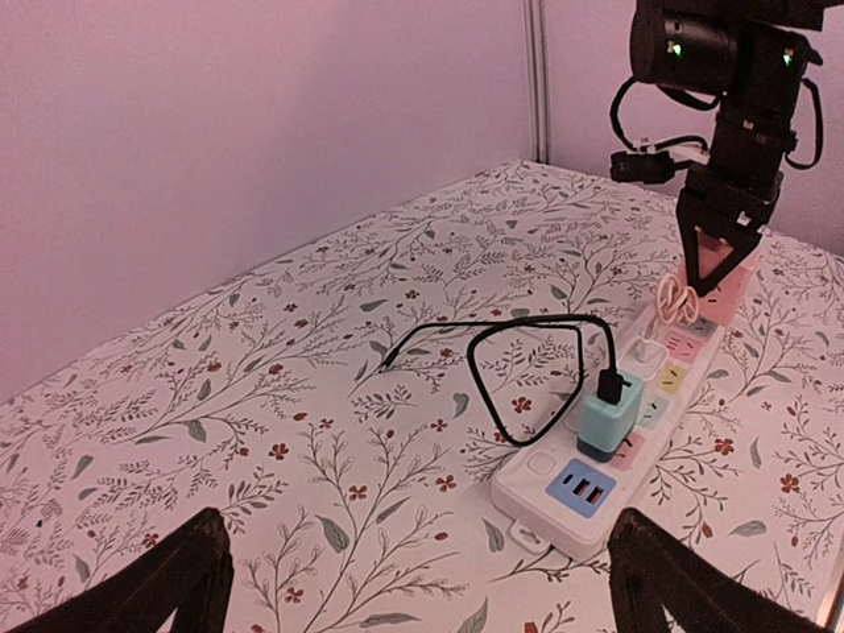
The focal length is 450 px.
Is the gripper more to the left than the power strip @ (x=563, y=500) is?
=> yes
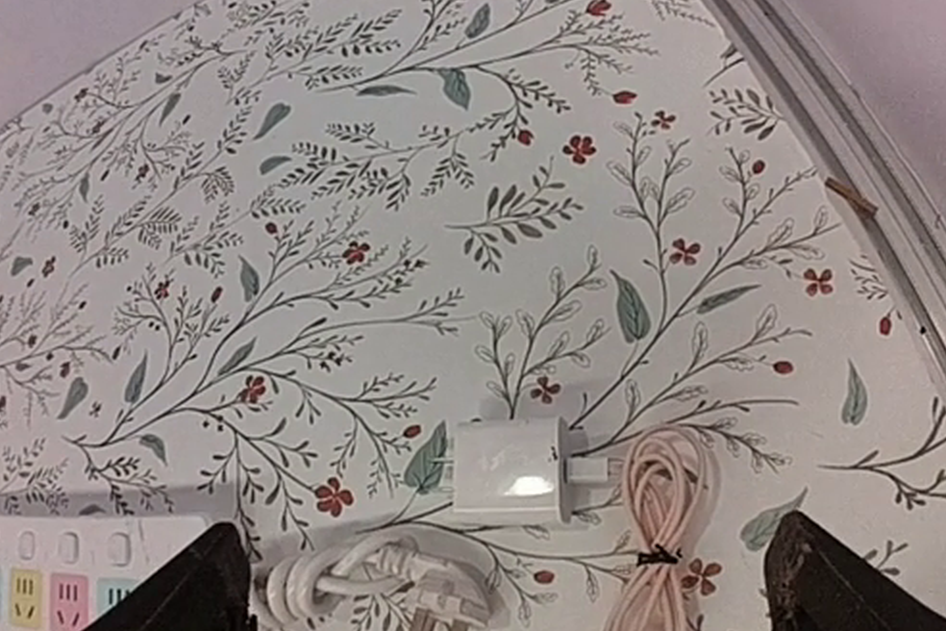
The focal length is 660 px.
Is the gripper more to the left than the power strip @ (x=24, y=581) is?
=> no
